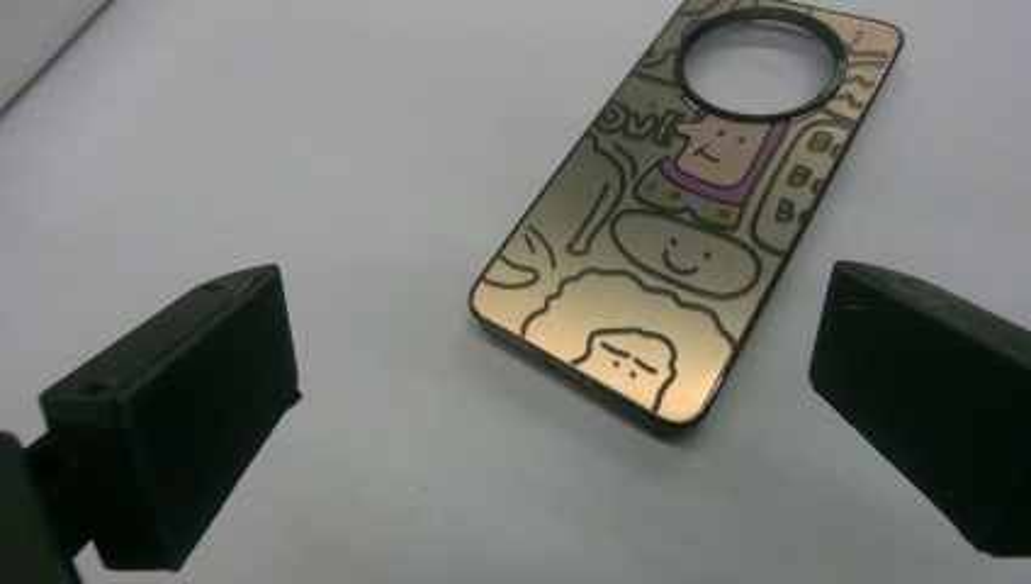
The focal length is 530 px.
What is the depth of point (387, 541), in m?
0.146
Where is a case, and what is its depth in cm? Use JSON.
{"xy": [686, 220], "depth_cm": 16.3}
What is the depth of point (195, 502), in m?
0.063
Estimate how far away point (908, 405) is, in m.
0.073
